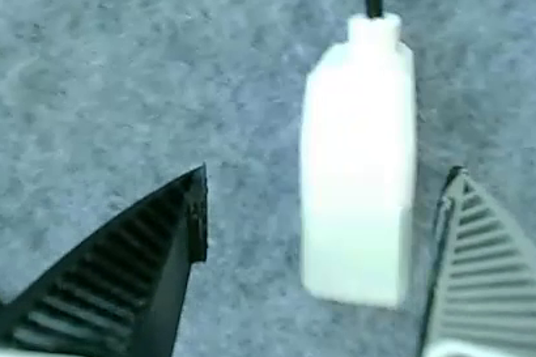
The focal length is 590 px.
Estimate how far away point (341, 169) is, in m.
0.119
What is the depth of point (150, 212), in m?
0.113
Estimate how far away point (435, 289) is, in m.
0.090
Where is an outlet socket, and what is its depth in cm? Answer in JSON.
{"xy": [356, 173], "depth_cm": 11.8}
